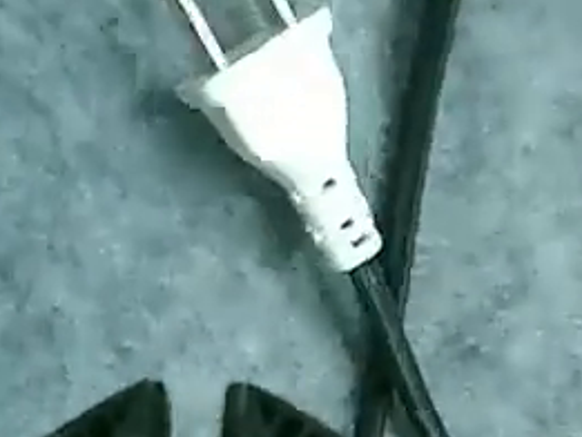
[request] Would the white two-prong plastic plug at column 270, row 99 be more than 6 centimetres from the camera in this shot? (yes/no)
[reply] yes
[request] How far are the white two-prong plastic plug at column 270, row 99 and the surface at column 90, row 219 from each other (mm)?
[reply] approx 40 millimetres
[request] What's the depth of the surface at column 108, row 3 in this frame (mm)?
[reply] Estimated at 150 millimetres.
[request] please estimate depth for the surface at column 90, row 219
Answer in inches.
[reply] I'd say 6.4 inches.
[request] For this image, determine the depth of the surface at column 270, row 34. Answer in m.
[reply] Around 0.144 metres.
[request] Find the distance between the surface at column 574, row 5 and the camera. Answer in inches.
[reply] That's 6.1 inches.
